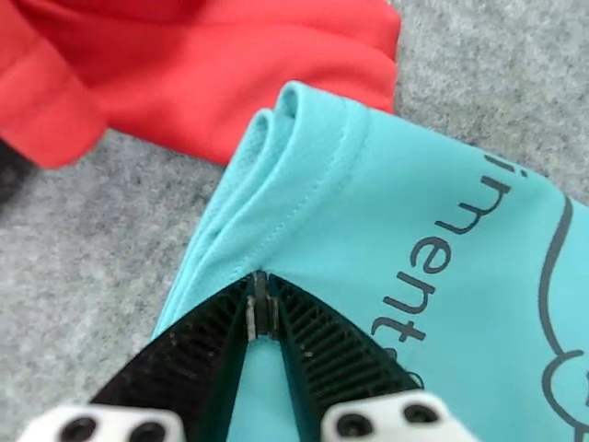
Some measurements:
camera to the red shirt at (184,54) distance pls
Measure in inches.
Approx. 4.1 in
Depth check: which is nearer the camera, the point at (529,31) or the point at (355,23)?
The point at (355,23)
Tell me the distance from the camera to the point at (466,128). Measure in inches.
Approx. 5.4 in
